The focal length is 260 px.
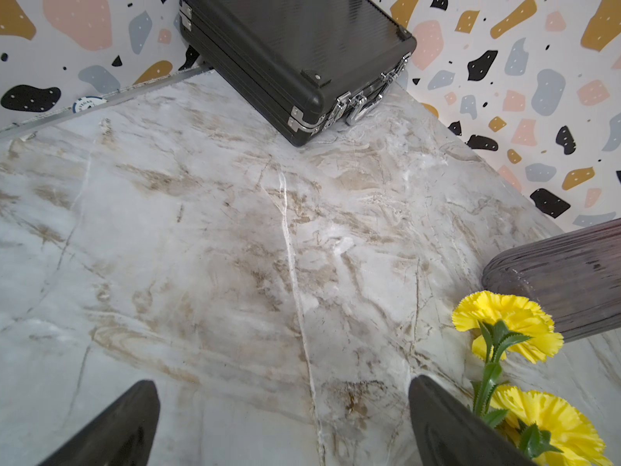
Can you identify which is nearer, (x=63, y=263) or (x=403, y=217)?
(x=63, y=263)

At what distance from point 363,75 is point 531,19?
261mm

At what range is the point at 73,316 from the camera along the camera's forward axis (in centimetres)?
15.1

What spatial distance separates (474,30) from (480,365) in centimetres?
43.4

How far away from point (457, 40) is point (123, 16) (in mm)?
460

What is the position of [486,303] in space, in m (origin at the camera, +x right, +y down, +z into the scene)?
(0.160, 0.062, 0.258)

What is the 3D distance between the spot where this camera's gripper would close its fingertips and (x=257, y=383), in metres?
0.103

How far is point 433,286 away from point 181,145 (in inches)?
11.53

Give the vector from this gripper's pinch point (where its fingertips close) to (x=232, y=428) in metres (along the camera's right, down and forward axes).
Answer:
(-0.041, 0.066, 0.069)

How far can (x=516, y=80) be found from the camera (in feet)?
1.423

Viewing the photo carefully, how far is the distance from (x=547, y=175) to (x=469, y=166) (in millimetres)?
142

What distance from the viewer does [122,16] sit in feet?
0.863

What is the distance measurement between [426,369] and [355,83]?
0.935ft

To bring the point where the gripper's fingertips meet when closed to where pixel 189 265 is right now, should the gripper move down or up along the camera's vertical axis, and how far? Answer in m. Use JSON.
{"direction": "up", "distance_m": 0.030}

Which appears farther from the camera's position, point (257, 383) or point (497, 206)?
point (497, 206)

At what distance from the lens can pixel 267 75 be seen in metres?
0.270

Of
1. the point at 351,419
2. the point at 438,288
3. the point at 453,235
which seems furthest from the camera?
the point at 453,235

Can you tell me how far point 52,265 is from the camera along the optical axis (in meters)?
0.158

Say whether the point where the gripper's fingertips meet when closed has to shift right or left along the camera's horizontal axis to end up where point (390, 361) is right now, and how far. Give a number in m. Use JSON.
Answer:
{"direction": "right", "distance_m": 0.079}

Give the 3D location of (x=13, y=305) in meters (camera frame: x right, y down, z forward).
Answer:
(-0.184, 0.041, 0.140)

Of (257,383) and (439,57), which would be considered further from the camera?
(439,57)

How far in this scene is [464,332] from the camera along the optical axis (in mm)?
285

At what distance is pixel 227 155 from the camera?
26.0 cm

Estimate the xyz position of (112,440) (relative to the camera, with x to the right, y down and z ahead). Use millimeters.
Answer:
(-53, 52, 62)

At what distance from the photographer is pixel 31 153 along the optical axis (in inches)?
7.18

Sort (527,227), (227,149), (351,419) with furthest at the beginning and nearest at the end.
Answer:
1. (527,227)
2. (227,149)
3. (351,419)

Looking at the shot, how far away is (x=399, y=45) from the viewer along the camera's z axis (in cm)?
39.8
